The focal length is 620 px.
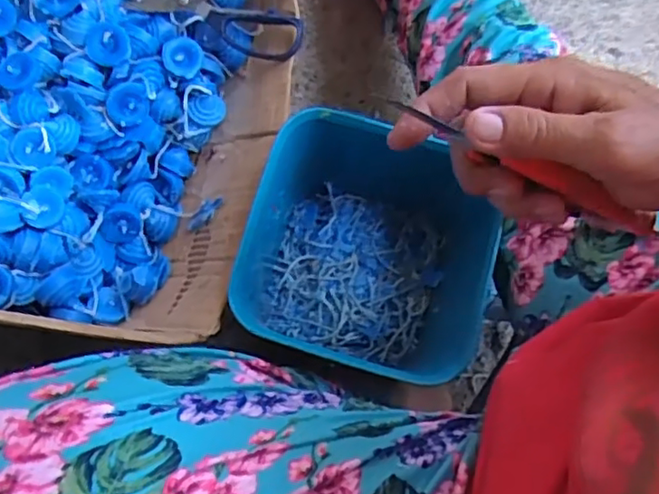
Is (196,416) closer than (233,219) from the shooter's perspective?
Yes

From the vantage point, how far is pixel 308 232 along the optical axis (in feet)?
2.095

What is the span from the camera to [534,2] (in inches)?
30.37

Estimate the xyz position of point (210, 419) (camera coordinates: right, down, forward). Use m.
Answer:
(-0.063, 0.091, 0.323)

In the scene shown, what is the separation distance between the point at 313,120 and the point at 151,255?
0.193 m

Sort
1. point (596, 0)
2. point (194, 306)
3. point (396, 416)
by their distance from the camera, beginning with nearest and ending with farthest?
point (396, 416)
point (194, 306)
point (596, 0)

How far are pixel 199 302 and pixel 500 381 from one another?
240 mm

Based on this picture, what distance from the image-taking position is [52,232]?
0.516 meters

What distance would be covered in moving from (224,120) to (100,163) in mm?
118

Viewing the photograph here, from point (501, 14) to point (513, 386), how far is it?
0.995 ft

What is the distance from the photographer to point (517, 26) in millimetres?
498

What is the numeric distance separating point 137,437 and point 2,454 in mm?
61

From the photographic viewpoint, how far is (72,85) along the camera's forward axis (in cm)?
52.2

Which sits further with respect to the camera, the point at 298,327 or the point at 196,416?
the point at 298,327

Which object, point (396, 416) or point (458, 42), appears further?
point (458, 42)

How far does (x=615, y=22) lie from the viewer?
77.1 centimetres

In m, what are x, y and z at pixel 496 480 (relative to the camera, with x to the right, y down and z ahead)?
(0.086, 0.121, 0.326)

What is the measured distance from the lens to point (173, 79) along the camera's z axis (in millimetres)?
546

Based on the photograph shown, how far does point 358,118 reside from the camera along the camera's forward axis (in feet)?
1.619

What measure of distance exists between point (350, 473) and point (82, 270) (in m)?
0.315

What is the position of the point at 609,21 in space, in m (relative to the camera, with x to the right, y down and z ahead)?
(0.337, -0.272, 0.769)

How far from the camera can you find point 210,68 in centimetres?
57.1

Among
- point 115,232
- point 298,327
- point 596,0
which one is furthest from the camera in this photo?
point 596,0
